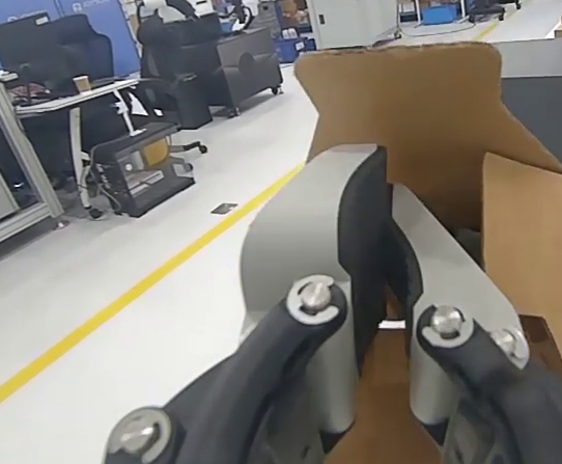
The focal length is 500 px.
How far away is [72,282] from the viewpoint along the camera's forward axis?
271.1 cm

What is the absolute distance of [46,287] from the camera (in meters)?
2.73

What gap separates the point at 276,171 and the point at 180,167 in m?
0.72

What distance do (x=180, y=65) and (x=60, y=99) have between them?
163.1 centimetres

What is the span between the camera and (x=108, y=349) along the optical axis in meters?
2.13

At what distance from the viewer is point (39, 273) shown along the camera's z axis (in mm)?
2893

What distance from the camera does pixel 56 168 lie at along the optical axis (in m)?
3.44

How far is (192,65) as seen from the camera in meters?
4.55

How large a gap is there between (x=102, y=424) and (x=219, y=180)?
76.94 inches

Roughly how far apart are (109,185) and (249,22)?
2907 millimetres

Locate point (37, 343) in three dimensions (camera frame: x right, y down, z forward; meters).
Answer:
(-1.007, 0.460, 2.309)

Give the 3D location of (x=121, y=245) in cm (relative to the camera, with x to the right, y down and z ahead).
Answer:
(-86.3, 6.9, 294.5)

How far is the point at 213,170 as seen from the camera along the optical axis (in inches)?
145.07

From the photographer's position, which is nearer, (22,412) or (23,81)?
(22,412)

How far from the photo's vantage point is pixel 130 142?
3179 mm

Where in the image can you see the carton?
(410,105)
